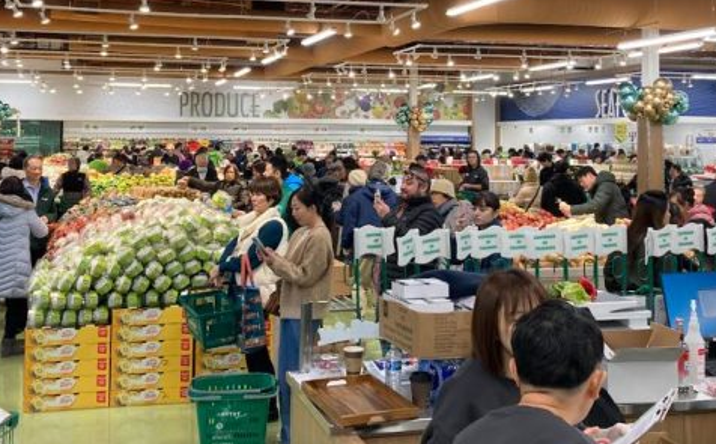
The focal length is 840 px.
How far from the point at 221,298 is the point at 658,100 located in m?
8.94

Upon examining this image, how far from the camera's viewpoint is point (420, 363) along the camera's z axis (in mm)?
3748

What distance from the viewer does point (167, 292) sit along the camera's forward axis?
253 inches

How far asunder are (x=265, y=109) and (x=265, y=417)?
23107mm

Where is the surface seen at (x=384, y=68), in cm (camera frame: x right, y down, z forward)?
(77, -451, 2468)

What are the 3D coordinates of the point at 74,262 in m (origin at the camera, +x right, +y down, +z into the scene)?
(-2.13, 0.31, 6.30)

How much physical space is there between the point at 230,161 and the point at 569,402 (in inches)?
659

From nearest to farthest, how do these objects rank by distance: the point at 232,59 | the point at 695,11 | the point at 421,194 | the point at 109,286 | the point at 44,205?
the point at 109,286 → the point at 421,194 → the point at 44,205 → the point at 695,11 → the point at 232,59

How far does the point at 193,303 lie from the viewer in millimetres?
5944

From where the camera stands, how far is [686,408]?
354 cm

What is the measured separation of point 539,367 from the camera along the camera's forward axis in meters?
1.75

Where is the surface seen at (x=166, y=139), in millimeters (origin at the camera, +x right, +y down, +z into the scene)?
(-6315, -2723, 27509)

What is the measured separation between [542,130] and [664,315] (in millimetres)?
27526

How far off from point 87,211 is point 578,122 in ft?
70.3

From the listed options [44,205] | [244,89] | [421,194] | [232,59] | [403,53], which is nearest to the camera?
[421,194]

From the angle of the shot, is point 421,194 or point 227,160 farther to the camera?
point 227,160

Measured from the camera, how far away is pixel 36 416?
239 inches

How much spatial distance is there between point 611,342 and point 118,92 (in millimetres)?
25644

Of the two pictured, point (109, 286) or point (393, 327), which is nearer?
point (393, 327)

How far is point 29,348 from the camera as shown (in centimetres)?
611

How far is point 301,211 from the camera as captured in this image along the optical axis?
5.10 m

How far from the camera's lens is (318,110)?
28.3 m

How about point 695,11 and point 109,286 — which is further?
point 695,11
